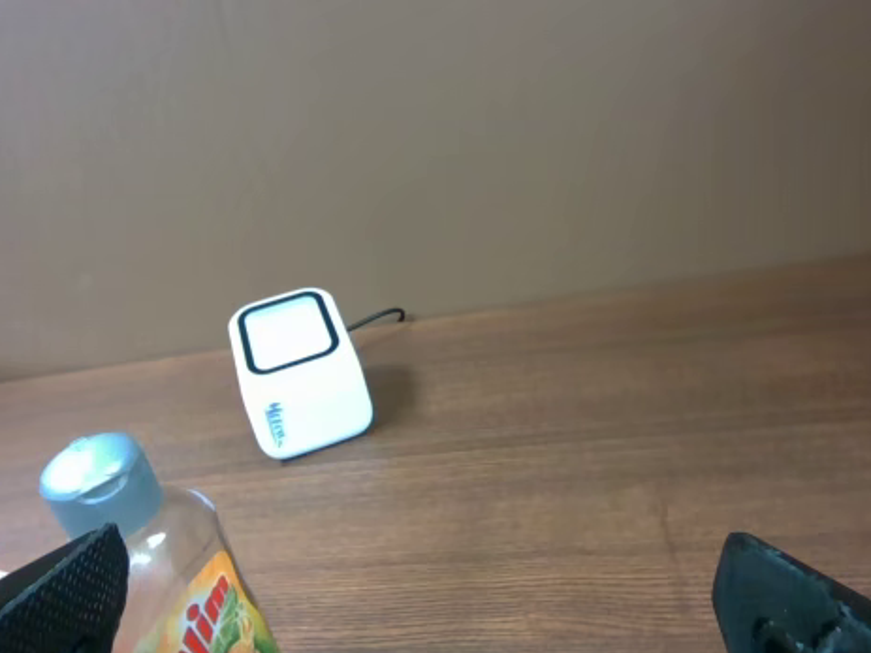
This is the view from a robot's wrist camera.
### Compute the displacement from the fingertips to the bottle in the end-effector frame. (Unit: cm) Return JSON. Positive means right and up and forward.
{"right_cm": -7.9, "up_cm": -10.5, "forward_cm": 7.4}

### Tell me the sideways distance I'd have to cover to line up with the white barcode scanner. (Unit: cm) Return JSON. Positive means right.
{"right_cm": -8.8}

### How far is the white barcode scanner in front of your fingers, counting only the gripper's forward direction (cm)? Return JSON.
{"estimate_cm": 31.8}

